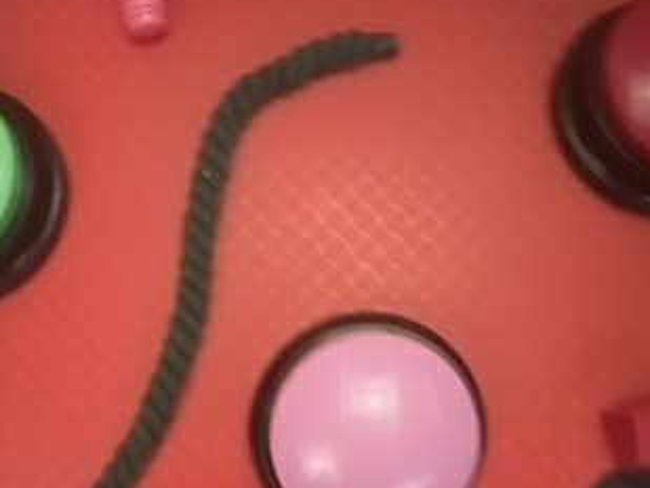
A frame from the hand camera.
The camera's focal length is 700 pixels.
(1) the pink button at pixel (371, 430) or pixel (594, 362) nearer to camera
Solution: pink button at pixel (371, 430)
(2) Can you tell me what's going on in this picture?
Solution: A dark twisted rope curves across a red, textured surface. Around it are round, domed buttons with black rims, in green, pink and dark red, some cut off by the edges of the picture. A small ridged pink object is at the top, and a red piece shows at the lower right.
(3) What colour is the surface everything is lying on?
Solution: The surface is red.
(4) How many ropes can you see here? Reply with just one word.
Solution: One
